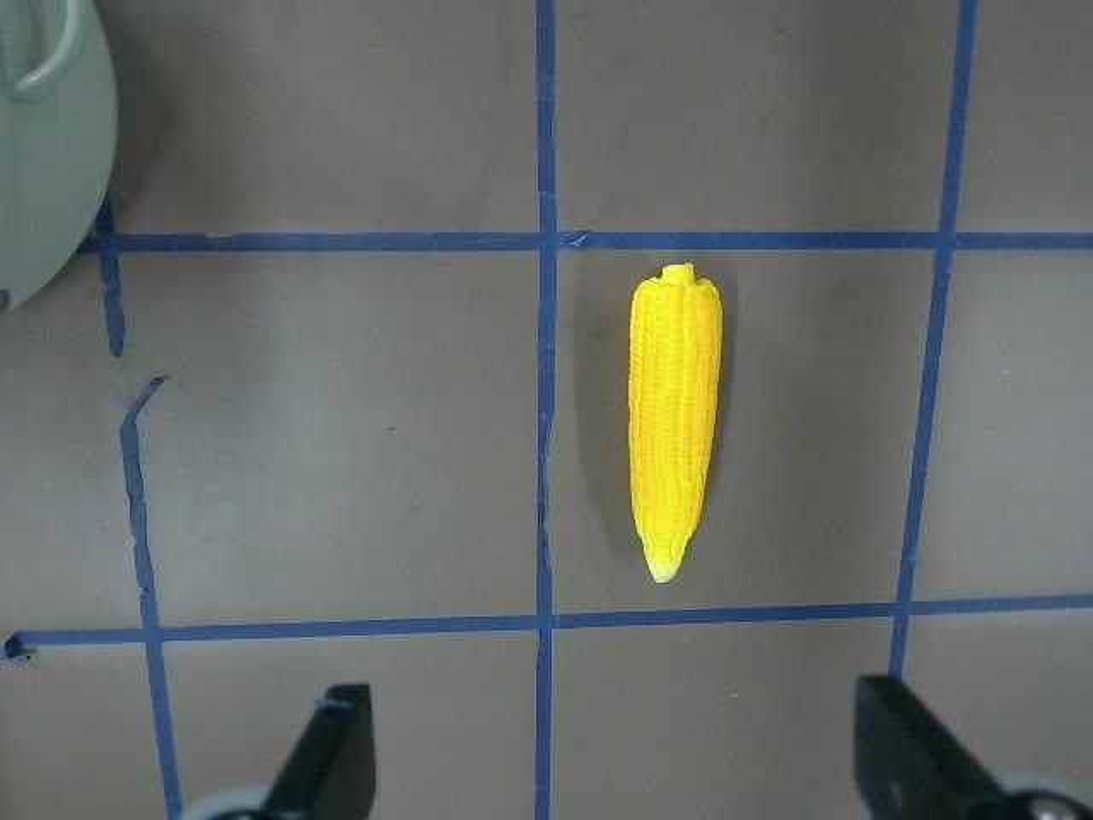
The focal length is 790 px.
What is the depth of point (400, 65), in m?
0.423
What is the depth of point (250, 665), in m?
0.500
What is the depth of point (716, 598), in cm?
51.2
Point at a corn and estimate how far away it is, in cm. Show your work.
Pixel: (677, 308)
Opposite edges: (669, 580), (678, 266)
Size in the image = sqrt((678 - 669)**2 + (580 - 266)**2) = 314 px
Real size ~ 18.4 cm
Depth = focal length * real size / size in the image = 790 * 18.4 / 314 = 46.3 cm
